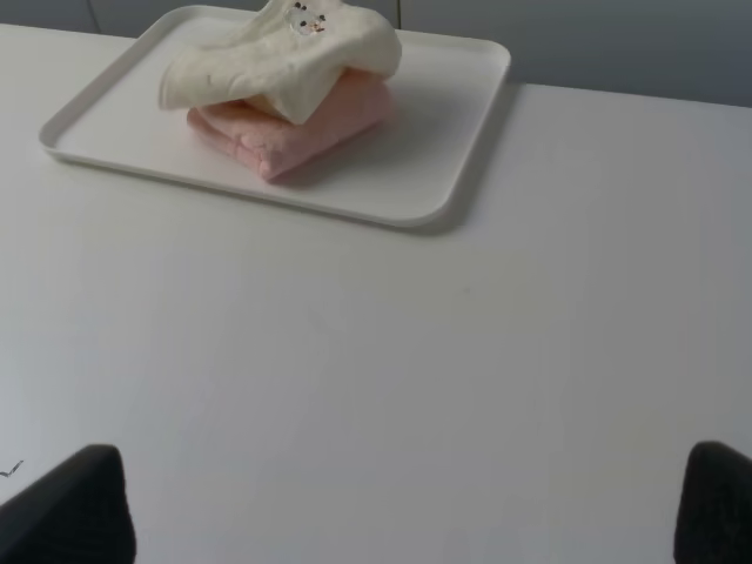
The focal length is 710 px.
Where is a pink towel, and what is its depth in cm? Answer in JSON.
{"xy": [273, 146], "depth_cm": 54.3}
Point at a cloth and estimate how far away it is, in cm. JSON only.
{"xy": [286, 59], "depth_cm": 53.4}
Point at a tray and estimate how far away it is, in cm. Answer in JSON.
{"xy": [395, 176], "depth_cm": 56.9}
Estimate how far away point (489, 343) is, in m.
0.458
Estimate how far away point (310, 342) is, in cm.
46.3
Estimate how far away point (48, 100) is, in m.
0.646
